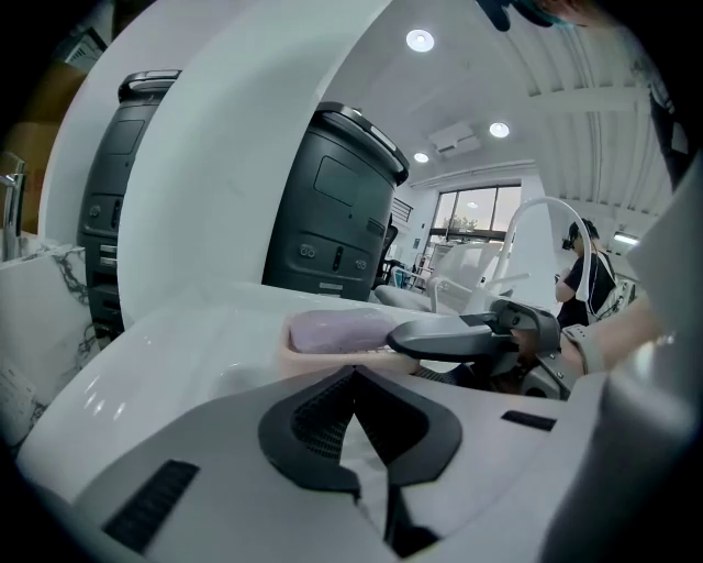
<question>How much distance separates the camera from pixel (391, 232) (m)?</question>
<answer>1.57 meters.</answer>
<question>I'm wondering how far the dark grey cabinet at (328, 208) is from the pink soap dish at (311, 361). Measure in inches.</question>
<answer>20 inches.</answer>
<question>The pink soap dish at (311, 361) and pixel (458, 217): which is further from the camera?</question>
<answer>Pixel (458, 217).</answer>
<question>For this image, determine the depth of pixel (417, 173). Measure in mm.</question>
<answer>5024 millimeters.</answer>
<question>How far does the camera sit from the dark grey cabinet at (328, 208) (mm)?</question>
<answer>508 millimeters.</answer>
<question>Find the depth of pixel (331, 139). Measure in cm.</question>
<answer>44 centimeters.</answer>
